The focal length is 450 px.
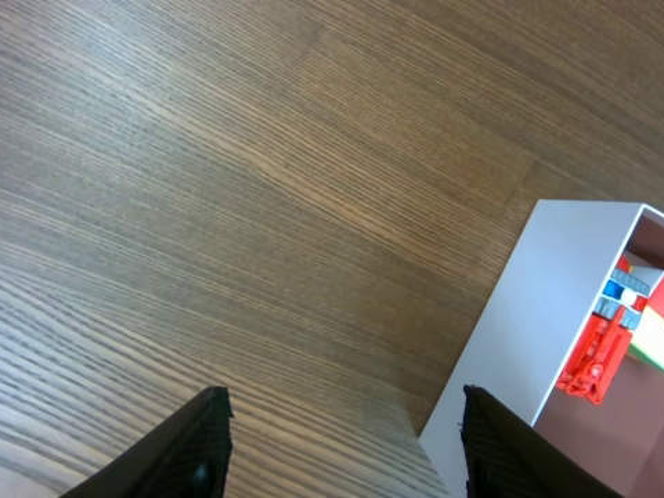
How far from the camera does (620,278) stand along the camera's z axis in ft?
0.833

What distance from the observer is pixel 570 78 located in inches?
11.70

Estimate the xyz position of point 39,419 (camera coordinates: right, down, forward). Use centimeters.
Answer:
(-17.9, 10.5, 28.0)

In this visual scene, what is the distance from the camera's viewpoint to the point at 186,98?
268mm

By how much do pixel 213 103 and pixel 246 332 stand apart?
143 mm

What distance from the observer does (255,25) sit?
0.880 ft

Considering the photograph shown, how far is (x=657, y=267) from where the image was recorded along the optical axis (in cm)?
30.7

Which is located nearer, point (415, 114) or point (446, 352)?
point (415, 114)

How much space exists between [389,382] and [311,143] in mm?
167

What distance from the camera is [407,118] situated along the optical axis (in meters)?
0.286

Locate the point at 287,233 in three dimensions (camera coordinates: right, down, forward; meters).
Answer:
(-0.028, -0.010, 0.285)

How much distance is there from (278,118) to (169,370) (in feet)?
0.562

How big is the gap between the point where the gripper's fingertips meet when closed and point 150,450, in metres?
0.041

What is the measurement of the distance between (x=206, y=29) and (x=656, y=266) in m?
0.335

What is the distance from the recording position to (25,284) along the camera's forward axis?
0.269 m

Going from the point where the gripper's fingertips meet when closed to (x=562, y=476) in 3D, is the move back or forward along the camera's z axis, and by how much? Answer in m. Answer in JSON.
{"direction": "back", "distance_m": 0.037}

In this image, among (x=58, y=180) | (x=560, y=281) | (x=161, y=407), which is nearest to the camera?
(x=560, y=281)

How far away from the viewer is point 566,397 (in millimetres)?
323

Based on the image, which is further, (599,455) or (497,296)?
(599,455)

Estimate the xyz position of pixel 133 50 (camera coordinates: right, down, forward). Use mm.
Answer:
(-114, -114, 262)

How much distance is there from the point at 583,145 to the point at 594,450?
229 mm

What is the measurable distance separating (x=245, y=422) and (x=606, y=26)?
36.1 centimetres

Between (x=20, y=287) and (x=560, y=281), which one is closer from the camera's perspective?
(x=560, y=281)

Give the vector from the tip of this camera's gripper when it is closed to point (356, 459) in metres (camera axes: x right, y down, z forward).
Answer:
(0.014, 0.113, 0.215)

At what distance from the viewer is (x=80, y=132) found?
0.864 feet

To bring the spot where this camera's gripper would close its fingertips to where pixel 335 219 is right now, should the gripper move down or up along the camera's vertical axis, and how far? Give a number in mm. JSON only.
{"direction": "up", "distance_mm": 53}

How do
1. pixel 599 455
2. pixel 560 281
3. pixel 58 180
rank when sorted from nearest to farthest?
pixel 560 281 → pixel 58 180 → pixel 599 455
